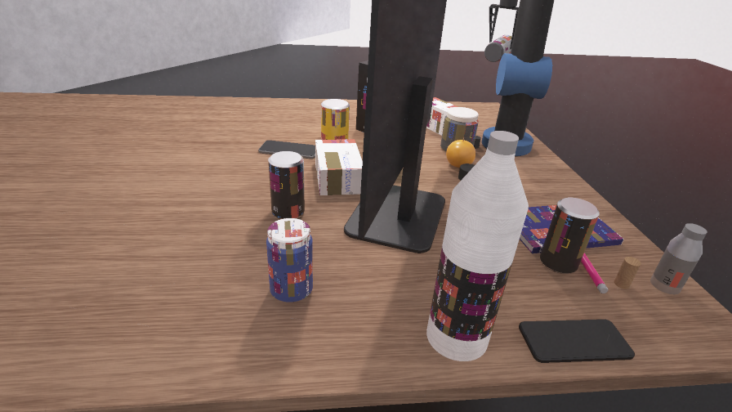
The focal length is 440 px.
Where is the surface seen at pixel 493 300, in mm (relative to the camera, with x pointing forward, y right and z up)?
(549, 158, -118)

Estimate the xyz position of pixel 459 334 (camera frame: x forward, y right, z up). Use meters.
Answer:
(0.576, 0.122, -0.168)

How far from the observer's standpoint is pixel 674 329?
676 mm

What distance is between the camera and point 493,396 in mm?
586

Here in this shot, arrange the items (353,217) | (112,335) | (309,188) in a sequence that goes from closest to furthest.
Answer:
(112,335)
(353,217)
(309,188)

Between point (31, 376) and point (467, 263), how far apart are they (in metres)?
0.552

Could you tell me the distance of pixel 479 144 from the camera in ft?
4.008

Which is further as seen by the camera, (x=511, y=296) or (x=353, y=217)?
(x=353, y=217)

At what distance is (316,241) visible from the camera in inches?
32.08

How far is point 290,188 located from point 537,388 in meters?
0.522

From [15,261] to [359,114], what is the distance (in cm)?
85.2

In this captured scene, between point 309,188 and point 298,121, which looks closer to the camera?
point 309,188

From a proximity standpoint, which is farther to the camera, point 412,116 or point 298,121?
point 298,121

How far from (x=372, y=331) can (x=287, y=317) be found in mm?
127

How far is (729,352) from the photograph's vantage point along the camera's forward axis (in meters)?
0.642

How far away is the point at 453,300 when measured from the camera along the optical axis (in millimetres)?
555

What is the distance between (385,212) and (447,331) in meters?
0.355

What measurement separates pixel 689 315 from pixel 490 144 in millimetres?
507

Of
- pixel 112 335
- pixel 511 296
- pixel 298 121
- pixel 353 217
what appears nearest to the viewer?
pixel 112 335

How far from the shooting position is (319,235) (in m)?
0.833

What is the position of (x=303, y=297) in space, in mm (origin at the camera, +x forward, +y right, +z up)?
(676, -96, -141)

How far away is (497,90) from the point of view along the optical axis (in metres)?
1.164

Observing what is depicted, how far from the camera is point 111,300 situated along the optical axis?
66.0 cm
